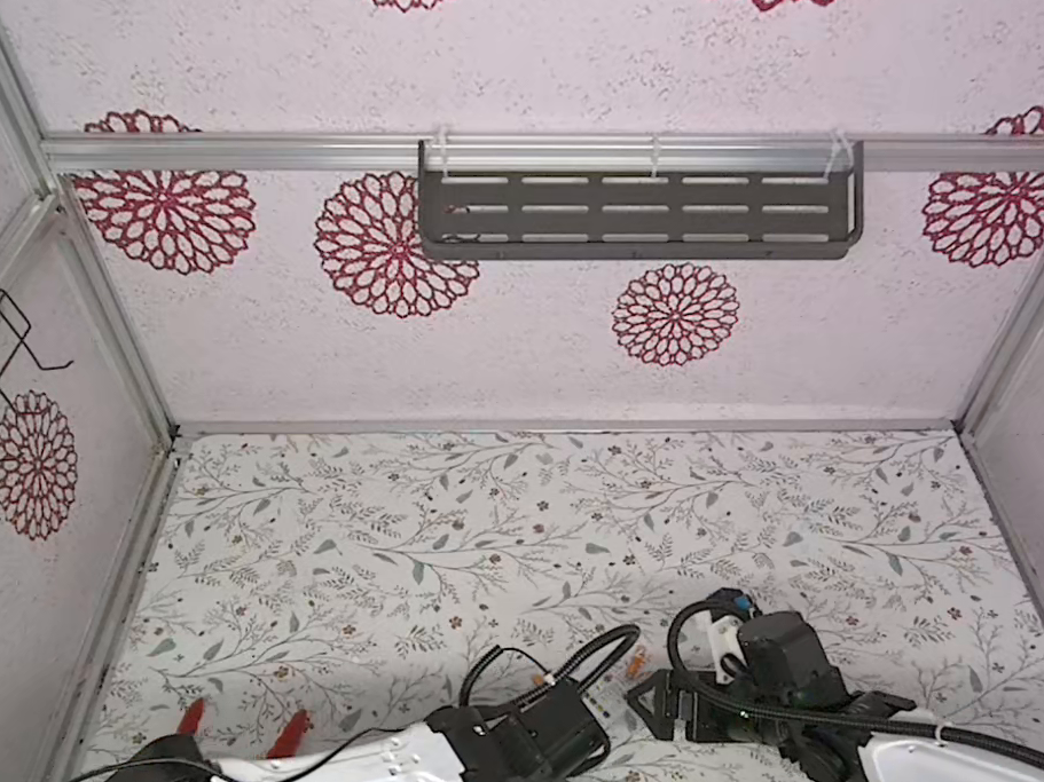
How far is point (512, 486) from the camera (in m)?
1.168
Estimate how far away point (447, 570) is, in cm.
108.3
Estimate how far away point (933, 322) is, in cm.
115.0
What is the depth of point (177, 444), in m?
1.258
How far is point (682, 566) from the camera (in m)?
1.084
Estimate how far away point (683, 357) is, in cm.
121.1
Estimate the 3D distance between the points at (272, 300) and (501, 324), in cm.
30.1
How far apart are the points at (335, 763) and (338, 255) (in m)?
0.730
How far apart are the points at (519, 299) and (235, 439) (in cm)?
45.9
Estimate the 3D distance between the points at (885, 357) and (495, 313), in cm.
55.1
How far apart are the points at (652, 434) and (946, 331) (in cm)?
42.0
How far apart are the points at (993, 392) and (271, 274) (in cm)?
100.1
